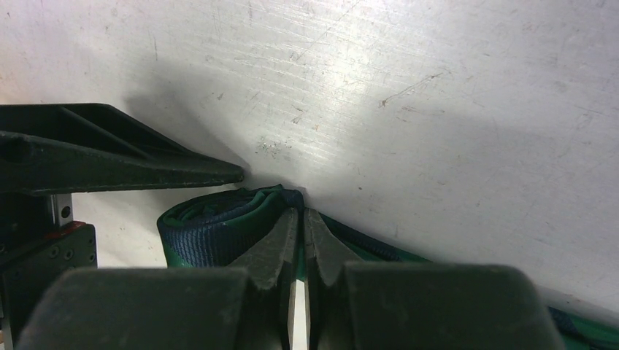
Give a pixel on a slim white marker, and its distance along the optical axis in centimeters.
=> I can't spot any slim white marker.
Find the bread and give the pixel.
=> This photo doesn't show any bread.
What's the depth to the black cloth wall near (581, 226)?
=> I can't spot any black cloth wall.
